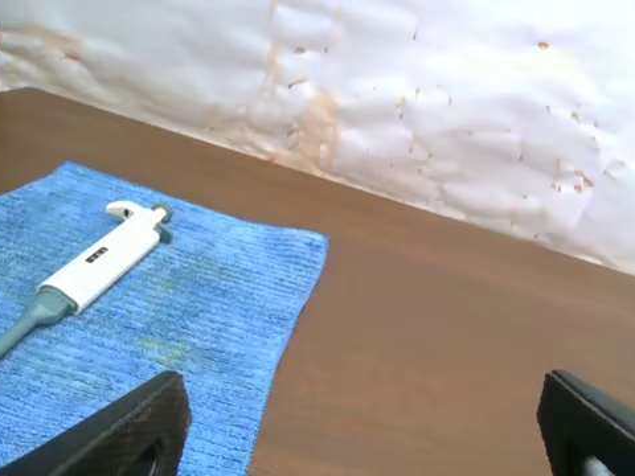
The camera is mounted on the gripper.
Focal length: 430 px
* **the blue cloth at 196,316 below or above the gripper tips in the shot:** above
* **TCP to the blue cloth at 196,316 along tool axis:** 187 mm
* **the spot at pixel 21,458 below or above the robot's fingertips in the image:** below
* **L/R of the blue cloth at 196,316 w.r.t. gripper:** left
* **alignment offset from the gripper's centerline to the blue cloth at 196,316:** 132 mm to the left / 125 mm down
